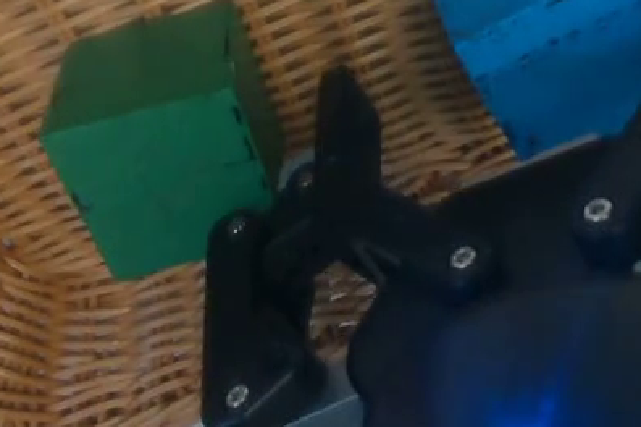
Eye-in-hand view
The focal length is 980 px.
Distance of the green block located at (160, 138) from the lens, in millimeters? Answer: about 244 mm
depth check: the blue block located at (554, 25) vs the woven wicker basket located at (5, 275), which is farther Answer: the woven wicker basket
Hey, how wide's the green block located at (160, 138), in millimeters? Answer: about 64 mm
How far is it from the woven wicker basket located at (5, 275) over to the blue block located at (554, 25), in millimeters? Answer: about 198 mm
